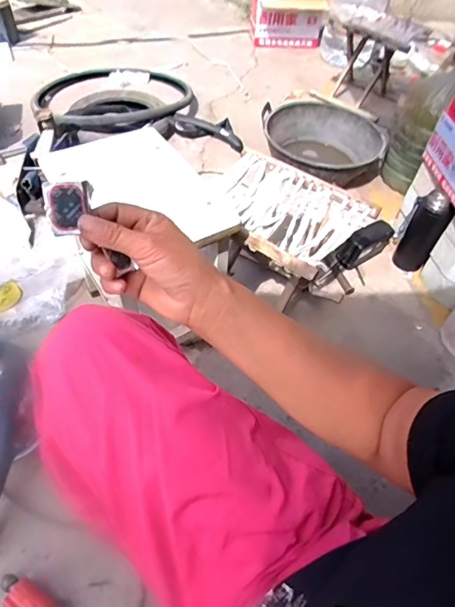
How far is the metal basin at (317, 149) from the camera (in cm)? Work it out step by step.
Opposite edges: (261, 112), (382, 164)
Actual size ≈ 42.5 cm
Size in the image = √((382 − 261)² + (164 − 112)²) = 132 px
Focal length ≈ 420 px
Depth = focal length × actual size ÷ size in the image = 420 × 42.5 ÷ 132 = 135.2 cm
